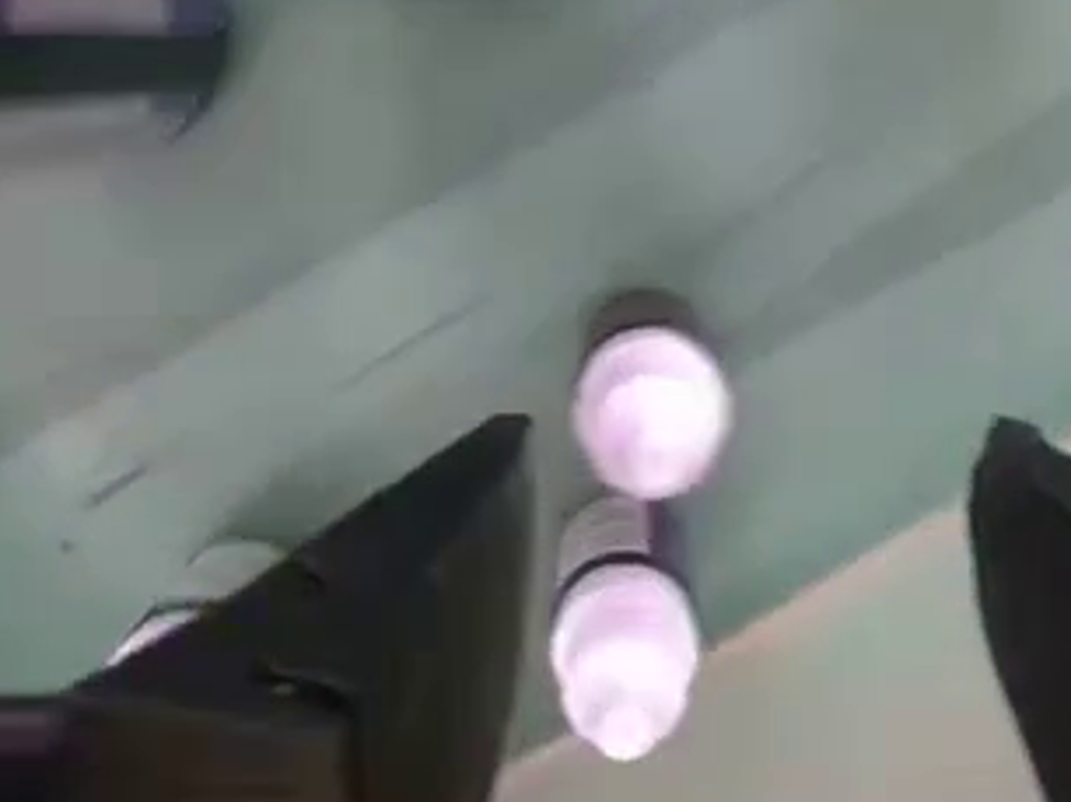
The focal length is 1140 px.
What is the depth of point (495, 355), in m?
0.17
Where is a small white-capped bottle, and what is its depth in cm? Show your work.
Location: (649, 383)
Edge pixels: (579, 376), (731, 417)
Apparent size = sqrt((731 - 579)^2 + (417 - 376)^2) = 157 px
Actual size: about 1.9 cm
Depth = focal length * actual size / apparent size = 1140 * 1.9 / 157 = 13.8 cm
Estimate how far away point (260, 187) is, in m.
0.16
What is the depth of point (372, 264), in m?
0.16
